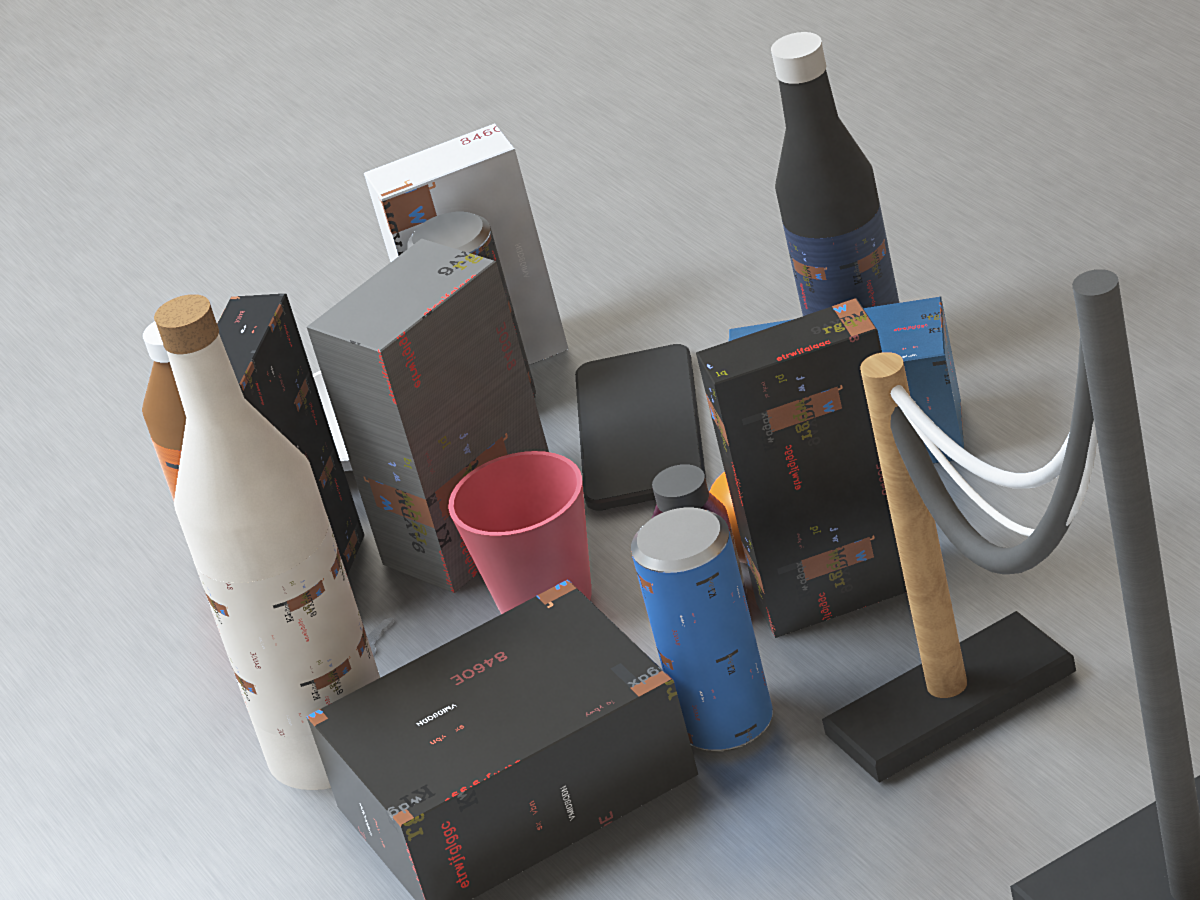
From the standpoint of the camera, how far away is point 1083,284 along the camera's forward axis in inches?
57.22

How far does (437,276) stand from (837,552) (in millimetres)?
286

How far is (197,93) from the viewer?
2.597 meters

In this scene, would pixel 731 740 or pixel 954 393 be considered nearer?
pixel 731 740

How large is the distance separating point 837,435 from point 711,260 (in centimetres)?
42.0

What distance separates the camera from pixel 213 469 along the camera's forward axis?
5.827ft

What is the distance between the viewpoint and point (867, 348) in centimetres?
182.1

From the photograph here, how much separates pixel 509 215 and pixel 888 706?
0.473 metres

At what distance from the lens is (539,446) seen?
2.030 meters

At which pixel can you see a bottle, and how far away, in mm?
(261, 551), 1792 mm

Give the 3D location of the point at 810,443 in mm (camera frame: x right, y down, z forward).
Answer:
(115, -4, 1844)

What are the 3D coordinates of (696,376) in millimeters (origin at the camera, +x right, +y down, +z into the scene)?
(61, -47, 2138)

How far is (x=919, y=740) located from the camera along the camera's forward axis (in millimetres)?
1792

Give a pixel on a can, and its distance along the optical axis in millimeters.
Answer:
(703, 626), 1785 millimeters

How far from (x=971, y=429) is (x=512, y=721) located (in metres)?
0.393

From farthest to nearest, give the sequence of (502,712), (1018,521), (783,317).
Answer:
(783,317) > (1018,521) > (502,712)

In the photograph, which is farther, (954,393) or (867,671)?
(954,393)

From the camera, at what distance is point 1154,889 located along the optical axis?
5.456ft

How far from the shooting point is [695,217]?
229.3 cm
